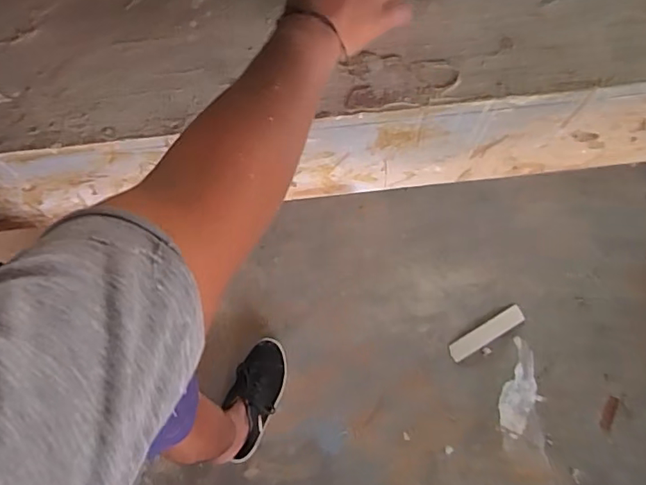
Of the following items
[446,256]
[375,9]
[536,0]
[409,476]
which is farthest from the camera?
[446,256]

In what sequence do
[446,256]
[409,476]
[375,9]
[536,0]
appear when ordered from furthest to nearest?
[446,256] > [409,476] > [536,0] > [375,9]

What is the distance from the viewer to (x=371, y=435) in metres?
1.168

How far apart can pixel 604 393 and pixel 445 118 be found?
0.992 m

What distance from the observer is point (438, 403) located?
118.7cm

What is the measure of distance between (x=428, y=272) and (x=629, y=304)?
1.655 feet

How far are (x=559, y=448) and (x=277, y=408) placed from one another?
64.2 centimetres

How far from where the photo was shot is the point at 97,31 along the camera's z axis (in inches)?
20.89

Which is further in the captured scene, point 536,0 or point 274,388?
point 274,388

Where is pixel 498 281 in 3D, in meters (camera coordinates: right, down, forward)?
(0.432, 0.097, 1.268)

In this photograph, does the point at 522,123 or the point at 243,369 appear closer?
the point at 522,123

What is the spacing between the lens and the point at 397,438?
3.822ft

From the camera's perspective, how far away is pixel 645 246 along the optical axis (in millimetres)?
1313

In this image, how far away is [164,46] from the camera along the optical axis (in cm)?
52.4

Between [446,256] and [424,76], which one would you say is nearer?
[424,76]

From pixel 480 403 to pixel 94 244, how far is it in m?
1.142

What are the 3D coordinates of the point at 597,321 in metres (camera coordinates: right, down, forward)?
(0.671, 0.193, 1.260)

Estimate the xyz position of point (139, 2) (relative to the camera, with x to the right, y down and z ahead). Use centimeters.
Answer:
(-19.6, -25.7, 54.4)

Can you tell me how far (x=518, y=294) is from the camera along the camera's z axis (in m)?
1.265

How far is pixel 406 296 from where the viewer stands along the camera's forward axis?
49.72 inches

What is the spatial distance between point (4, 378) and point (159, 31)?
0.454 m

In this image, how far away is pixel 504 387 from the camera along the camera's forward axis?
3.950 ft

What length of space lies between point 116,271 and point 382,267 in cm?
109.9
